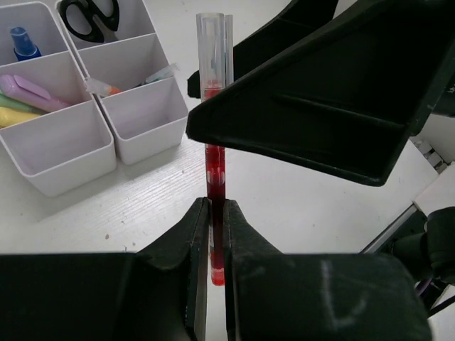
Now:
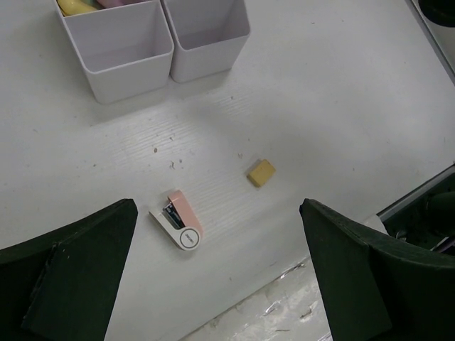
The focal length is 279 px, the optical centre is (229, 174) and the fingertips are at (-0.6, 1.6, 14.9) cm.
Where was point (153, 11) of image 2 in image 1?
[92, 110]
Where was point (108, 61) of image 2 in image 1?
[53, 156]
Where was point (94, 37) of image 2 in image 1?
[33, 140]
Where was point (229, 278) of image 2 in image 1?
out of view
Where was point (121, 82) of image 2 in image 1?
[65, 177]
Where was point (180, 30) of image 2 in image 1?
[122, 119]
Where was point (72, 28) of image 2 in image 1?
[7, 139]
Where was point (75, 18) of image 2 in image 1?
[9, 129]
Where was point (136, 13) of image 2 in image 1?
[74, 113]
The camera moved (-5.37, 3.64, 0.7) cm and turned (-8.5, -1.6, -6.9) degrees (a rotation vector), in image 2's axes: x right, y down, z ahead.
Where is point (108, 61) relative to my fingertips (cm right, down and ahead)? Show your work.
Same point in image 1: (53, 156)
Lens distortion: small
With the camera's turn undone = (53, 156) rotated by (8.5, 1.6, 6.9) degrees = (65, 94)
Shift in x = 65 - 108 = -43 px
Pixels from centre = 65 - 229 = -164 px
Depth = (focal length * move right - pixels from centre * move ahead) / shift = (279 * (-5.37) - (-164) * 0.7) / (-43) = (-1498.23 - (-114.8)) / (-43) = -1383.43 / (-43) = 32.2 cm
Right of the camera: about -14.1 cm
Down from the camera: about -13.2 cm
From the fingertips = (right, down, depth) - fingertips = (-14.1, -13.2, 32.2) - (-0.6, 1.6, 14.9) = (-13.5, -14.8, 17.3) cm
Between the fingers? no
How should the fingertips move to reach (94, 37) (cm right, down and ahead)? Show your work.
Same point in image 1: (33, 140)
Lens distortion: small
With the camera's turn undone = (33, 140) rotated by (8.5, 1.6, 6.9) degrees = (46, 74)
Shift in x = 46 - 94 = -48 px
Pixels from centre = 46 - 229 = -183 px
Depth = (focal length * move right - pixels from centre * move ahead) / shift = (279 * (-5.37) - (-183) * 0.7) / (-48) = (-1498.23 - (-128.1)) / (-48) = -1370.13 / (-48) = 28.5 cm
Right of the camera: about -14.0 cm
Down from the camera: about -14.2 cm
From the fingertips = (right, down, depth) - fingertips = (-14.0, -14.2, 28.5) - (-0.6, 1.6, 14.9) = (-13.4, -15.8, 13.6) cm
Between the fingers? no
